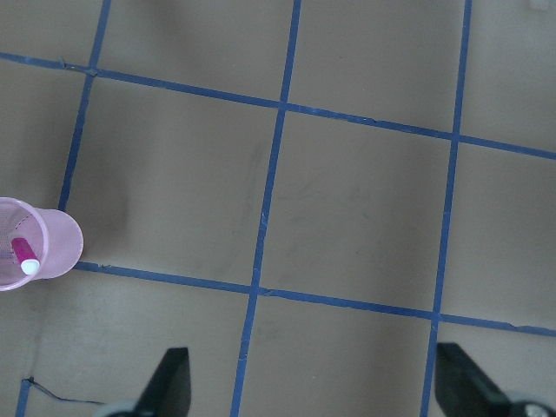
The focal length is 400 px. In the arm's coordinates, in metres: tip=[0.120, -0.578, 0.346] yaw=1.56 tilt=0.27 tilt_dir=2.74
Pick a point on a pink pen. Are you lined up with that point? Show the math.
Pink pen: pixel (23, 252)
Spot straight below the gripper: (263, 293)
Offset right in the picture: about -0.242 m
Offset up in the picture: about 0.053 m
Picture right, in the arm's axes = (cos(yaw), sin(yaw)) = (cos(1.56), sin(1.56)) = (0.011, 1.000)
Picture up, in the arm's axes = (-sin(yaw), cos(yaw)) = (-1.000, 0.011)
Move = offset right * picture right + offset up * picture up = -0.242 * (0.011, 1.000) + 0.053 * (-1.000, 0.011) = (-0.056, -0.241) m
New position = tip + move = (0.120, -0.578) + (-0.056, -0.241) = (0.064, -0.819) m
Length of the move = sqrt((-0.056)^2 + (-0.241)^2) = 0.247 m
Lined up (within 0.02 m)? 0.247 >= 0.02, so no
